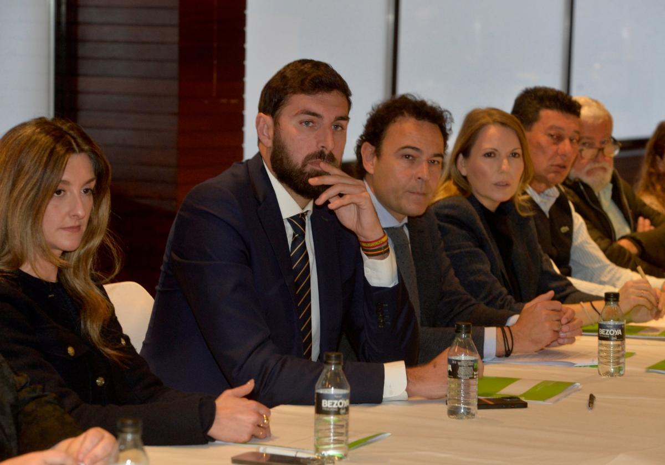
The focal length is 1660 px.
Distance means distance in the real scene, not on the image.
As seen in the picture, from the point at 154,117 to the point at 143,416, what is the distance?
5039 millimetres

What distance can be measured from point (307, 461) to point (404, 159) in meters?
3.14

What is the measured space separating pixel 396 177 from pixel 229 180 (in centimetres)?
148

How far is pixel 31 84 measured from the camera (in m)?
8.45

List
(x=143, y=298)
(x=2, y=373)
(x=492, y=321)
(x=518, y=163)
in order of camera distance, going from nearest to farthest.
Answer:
(x=2, y=373), (x=143, y=298), (x=492, y=321), (x=518, y=163)

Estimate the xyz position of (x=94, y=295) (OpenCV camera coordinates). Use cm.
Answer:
(-59, 16, 415)

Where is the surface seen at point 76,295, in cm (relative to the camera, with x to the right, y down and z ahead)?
(-63, 16, 410)

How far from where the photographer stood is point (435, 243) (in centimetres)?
642

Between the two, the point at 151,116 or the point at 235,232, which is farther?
the point at 151,116

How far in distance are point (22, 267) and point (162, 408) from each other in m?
0.63

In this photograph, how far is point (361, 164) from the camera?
6570mm

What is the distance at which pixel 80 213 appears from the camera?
3.98 m

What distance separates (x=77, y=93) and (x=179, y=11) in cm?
79

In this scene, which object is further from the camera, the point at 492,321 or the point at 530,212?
the point at 530,212

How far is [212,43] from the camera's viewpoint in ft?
27.7

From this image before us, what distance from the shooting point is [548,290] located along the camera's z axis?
762 cm

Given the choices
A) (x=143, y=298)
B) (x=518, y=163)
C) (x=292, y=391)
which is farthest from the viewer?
(x=518, y=163)

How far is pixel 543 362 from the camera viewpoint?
17.3 ft

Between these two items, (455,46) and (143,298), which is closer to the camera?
(143,298)

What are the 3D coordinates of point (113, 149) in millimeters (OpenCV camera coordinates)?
(-1134, -431, 8597)

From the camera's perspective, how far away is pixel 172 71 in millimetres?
8291

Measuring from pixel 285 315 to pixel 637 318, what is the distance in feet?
8.08

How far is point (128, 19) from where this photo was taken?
27.5 feet
